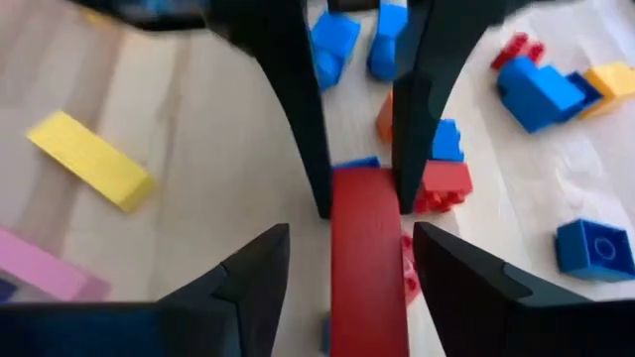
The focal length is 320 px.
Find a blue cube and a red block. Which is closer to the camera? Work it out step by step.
Blue cube: pixel (593, 253), depth ≈ 19.8 cm
Red block: pixel (369, 327), depth ≈ 9.7 cm
Depths: 9.7 < 19.8
Closer: red block
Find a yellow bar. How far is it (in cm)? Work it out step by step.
Pixel: (102, 167)
Edges: (43, 122), (144, 197)
Apparent span = √((144 - 43)² + (197 - 122)²) = 126 px
Actual span ≈ 7.6 cm
Distance = focal length × actual span / apparent span = 320 × 7.6 / 126 = 19.3 cm
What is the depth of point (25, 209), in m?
0.174
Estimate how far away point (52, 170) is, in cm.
18.6
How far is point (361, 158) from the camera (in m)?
0.225
